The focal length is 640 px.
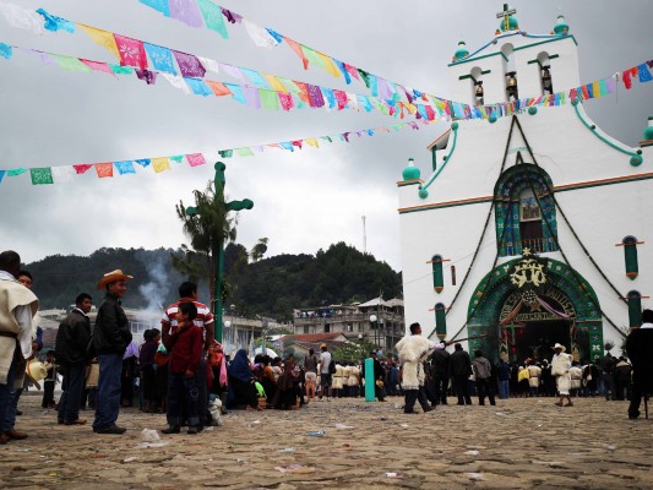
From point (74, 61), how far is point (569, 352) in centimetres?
2280

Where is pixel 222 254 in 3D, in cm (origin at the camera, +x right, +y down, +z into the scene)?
(-237, 21, 1459)

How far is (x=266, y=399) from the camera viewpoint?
1423 cm

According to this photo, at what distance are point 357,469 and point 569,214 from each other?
2478 centimetres

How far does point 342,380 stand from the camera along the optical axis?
24504 mm

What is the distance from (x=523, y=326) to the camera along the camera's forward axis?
27.3m

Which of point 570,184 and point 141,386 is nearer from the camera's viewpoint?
point 141,386

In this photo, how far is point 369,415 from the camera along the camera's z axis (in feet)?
35.9

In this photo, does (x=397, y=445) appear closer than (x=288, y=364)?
Yes

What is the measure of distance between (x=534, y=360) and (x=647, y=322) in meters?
14.8

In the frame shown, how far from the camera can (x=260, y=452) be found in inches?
215

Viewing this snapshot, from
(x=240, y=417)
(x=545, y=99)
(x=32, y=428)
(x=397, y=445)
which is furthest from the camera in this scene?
(x=545, y=99)

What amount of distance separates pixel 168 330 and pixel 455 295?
72.8ft

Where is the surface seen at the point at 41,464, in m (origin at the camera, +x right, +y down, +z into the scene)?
(-2.11, 1.62, 4.73)

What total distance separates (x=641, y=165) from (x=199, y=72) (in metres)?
22.0

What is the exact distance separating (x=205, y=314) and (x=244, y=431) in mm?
1492

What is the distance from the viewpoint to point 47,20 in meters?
7.99

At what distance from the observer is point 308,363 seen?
21137 mm

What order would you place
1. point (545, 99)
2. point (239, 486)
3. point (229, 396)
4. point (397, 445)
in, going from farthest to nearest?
point (545, 99) > point (229, 396) > point (397, 445) > point (239, 486)

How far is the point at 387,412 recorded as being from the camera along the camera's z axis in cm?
1227

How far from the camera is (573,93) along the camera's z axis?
14.6 meters

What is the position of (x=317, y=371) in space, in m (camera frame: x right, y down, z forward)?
(-0.33, 4.90, 24.83)

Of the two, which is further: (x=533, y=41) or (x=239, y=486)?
(x=533, y=41)
